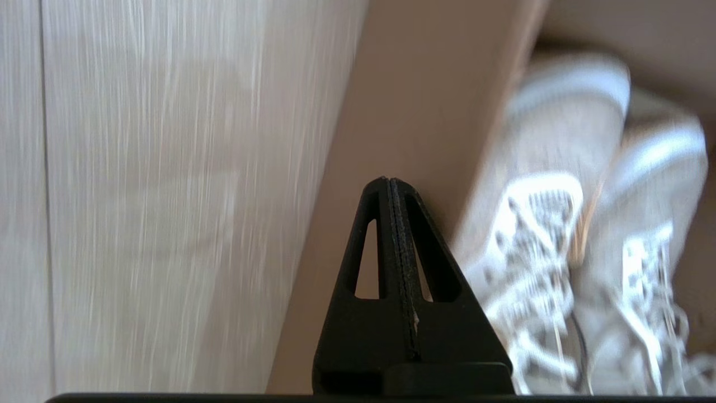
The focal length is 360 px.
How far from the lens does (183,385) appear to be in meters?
0.253

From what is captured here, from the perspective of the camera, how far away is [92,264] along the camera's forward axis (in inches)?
8.12

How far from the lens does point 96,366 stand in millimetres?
227

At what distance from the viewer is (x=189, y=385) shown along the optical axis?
0.255 metres
